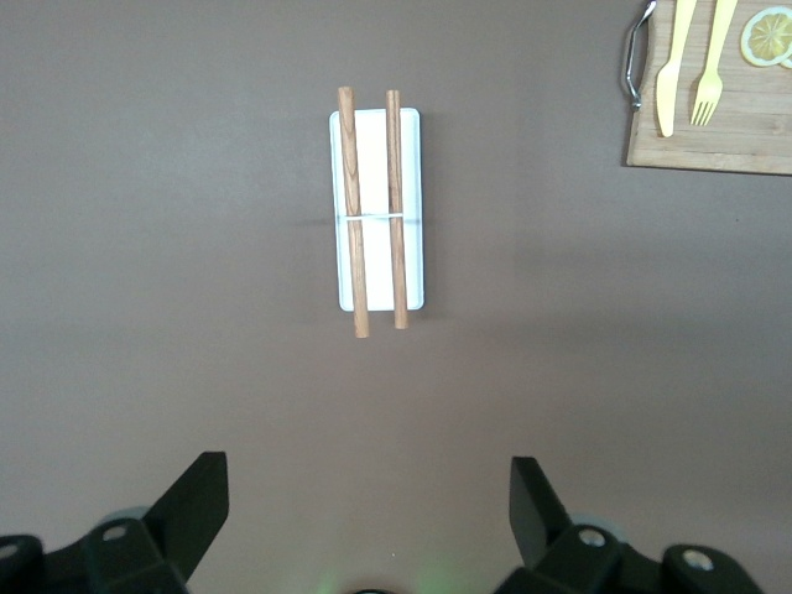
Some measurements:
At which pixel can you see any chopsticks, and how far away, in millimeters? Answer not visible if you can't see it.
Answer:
column 396, row 186, 483 millimetres
